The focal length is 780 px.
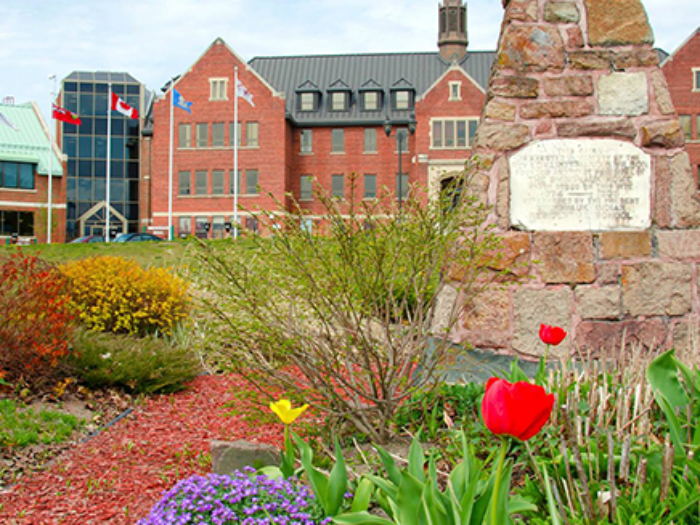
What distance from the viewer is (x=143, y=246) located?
23851 mm

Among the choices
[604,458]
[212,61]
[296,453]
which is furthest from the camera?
[212,61]

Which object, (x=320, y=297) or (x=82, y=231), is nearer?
(x=320, y=297)

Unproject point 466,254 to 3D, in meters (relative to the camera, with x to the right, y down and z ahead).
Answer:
(0.85, -0.06, 5.88)

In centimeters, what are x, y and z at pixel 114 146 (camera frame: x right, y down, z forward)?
(-1576, -775, 5070)

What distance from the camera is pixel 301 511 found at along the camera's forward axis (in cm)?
350

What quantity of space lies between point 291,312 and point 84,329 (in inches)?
173

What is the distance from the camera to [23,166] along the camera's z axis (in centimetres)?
4162

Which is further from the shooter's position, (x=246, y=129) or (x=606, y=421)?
(x=246, y=129)

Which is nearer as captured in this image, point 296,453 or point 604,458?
point 604,458

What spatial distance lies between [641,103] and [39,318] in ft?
20.0

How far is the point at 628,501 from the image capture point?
299 centimetres

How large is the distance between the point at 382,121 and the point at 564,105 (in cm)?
4100

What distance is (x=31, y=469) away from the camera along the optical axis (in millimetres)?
5569

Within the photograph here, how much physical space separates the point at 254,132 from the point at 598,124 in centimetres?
3913

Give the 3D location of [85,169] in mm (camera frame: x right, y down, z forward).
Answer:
(-17731, -6255, 50659)

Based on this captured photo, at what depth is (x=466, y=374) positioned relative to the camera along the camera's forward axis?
663 centimetres

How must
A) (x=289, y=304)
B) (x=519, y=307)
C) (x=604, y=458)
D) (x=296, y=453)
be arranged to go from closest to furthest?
(x=604, y=458)
(x=296, y=453)
(x=289, y=304)
(x=519, y=307)

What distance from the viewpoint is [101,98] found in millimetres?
50109

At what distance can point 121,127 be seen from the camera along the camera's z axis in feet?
166

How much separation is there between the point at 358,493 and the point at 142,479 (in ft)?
8.07

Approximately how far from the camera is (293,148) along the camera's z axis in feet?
157

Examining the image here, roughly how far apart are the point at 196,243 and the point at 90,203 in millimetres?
48409
